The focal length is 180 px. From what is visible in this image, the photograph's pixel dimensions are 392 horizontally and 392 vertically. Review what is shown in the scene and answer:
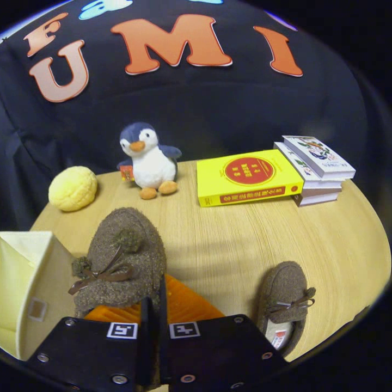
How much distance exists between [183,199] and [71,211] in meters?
0.357

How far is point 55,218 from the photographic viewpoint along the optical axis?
448mm

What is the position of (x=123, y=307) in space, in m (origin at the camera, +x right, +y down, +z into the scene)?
(-0.040, 0.078, 0.082)

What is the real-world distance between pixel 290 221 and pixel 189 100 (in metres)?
0.530

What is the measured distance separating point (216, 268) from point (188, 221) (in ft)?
0.461

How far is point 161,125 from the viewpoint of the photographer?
0.615 metres

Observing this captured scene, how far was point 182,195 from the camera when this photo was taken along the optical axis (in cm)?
47.7

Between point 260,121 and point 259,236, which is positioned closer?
point 259,236

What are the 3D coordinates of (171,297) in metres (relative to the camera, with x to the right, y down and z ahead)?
(-0.012, 0.074, 0.097)

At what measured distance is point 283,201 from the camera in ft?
1.406

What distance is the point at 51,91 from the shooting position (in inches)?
17.21

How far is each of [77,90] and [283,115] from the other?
2.623ft

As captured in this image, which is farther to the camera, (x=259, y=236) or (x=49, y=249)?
(x=259, y=236)

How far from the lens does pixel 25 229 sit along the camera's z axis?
0.602 metres

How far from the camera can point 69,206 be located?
1.432 ft

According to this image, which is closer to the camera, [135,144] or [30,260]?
[30,260]

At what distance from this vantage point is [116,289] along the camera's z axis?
0.302 feet
